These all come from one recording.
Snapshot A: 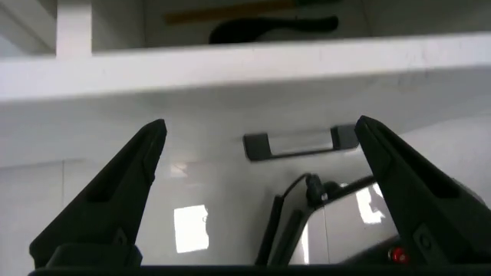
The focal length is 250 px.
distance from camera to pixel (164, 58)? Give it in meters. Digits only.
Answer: 0.140
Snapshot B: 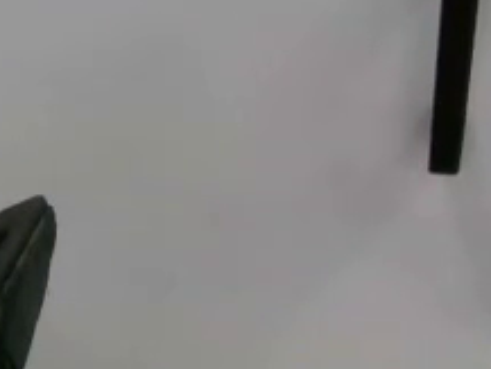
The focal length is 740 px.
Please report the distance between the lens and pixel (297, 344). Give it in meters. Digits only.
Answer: 0.354
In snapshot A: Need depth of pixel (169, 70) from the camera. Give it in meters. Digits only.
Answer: 0.141
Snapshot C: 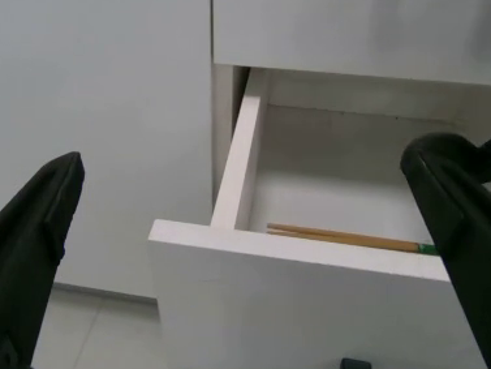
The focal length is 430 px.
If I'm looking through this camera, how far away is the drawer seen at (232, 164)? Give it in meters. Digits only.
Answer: 0.381
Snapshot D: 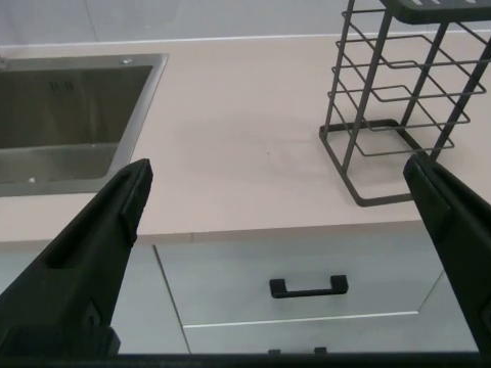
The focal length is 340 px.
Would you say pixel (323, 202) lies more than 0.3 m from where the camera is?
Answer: Yes.
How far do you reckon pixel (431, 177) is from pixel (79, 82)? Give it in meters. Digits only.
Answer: 0.707
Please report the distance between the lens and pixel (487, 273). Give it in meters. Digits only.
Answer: 0.081
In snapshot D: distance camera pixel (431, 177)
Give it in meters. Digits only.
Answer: 0.109
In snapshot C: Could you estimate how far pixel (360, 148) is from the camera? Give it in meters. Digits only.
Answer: 0.596
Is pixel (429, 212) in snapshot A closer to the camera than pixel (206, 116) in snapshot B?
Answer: Yes.
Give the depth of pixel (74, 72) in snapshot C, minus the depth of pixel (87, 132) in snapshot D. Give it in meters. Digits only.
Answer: -0.292
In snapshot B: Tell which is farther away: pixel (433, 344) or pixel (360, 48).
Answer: pixel (433, 344)
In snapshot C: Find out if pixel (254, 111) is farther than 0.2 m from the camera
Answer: Yes.
